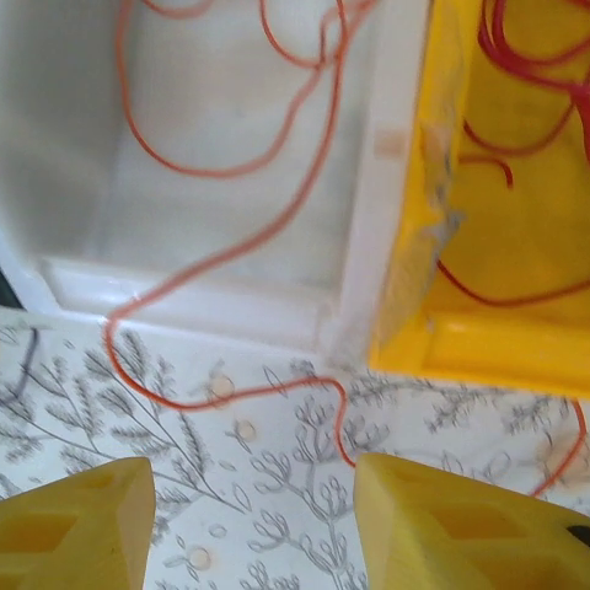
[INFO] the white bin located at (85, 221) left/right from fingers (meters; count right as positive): -0.063
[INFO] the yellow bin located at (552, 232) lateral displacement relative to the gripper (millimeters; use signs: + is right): 107
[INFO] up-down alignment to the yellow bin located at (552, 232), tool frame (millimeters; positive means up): 20
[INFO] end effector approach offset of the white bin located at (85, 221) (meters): 0.110
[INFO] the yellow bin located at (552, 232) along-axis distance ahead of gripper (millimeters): 92
